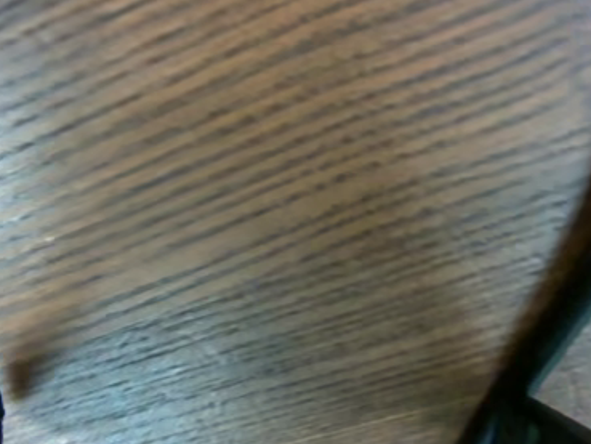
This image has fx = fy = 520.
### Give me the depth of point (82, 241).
Close to 8.5 centimetres.

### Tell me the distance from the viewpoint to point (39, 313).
The depth is 8.9 centimetres.

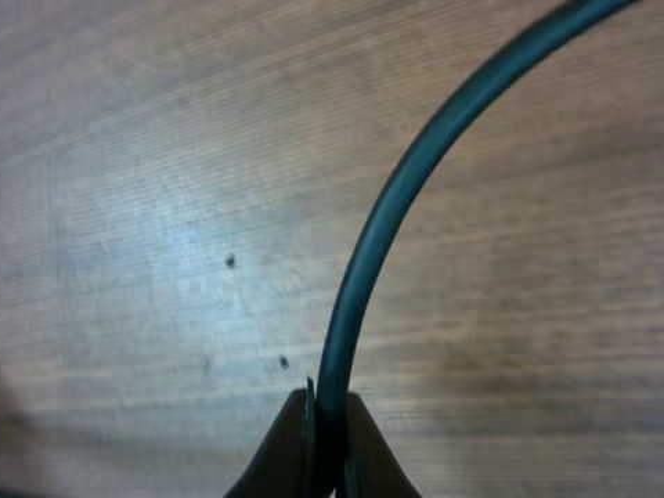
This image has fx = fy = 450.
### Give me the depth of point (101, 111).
Close to 17.5 centimetres.

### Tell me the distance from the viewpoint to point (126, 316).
The depth is 16.1 centimetres.

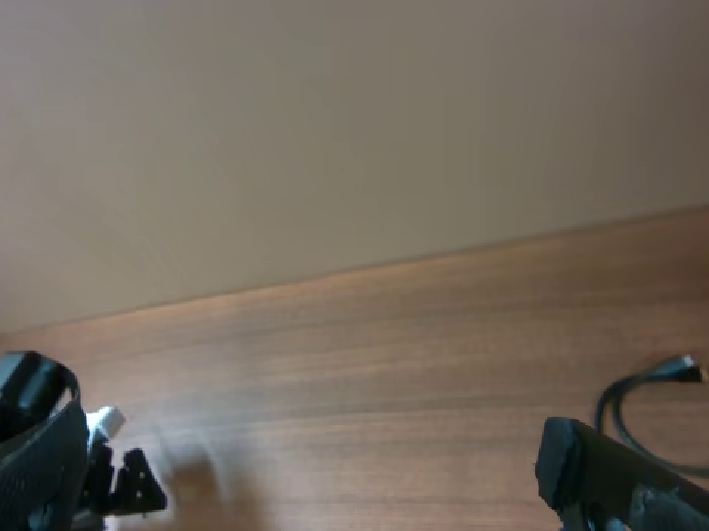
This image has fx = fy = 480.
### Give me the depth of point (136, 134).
Close to 57.6 centimetres.

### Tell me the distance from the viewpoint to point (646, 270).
The depth is 59.0 centimetres.

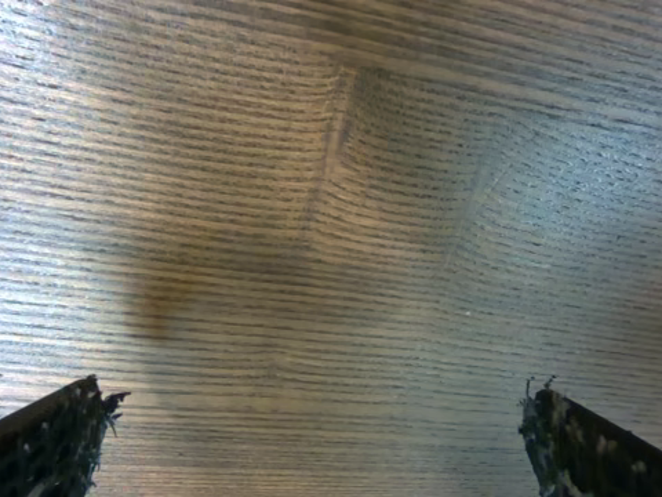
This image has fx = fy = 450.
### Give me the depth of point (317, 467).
Close to 14.0 centimetres.

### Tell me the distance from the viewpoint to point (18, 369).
The depth is 10.7 centimetres.

